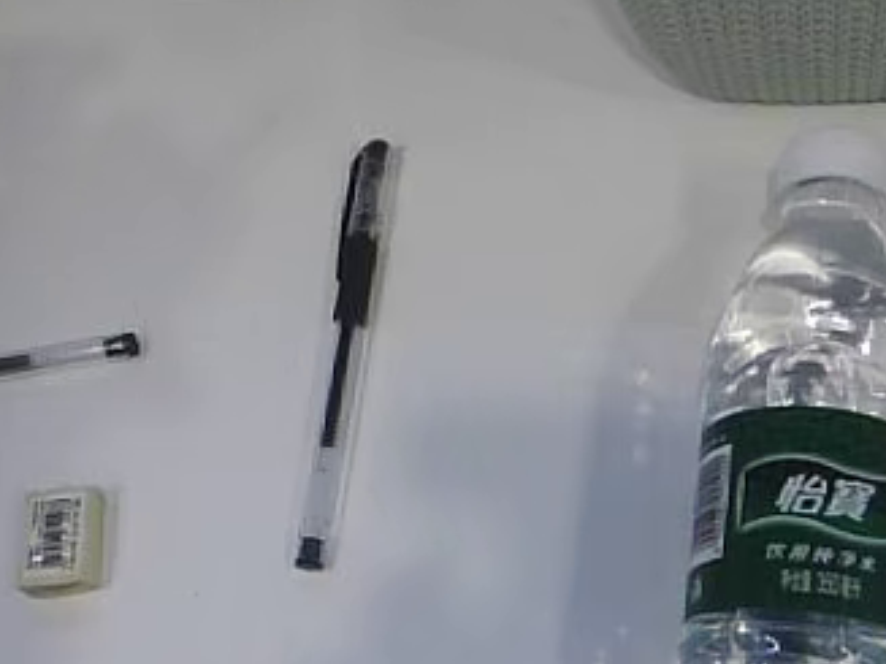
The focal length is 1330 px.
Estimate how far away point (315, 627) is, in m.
0.398
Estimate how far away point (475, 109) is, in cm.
45.7
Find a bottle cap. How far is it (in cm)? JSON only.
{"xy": [822, 153], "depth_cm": 37.5}
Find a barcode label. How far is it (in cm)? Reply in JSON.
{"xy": [719, 464], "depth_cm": 34.0}
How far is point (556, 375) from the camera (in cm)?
41.4
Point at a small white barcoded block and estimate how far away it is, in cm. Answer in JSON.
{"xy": [69, 519], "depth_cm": 41.5}
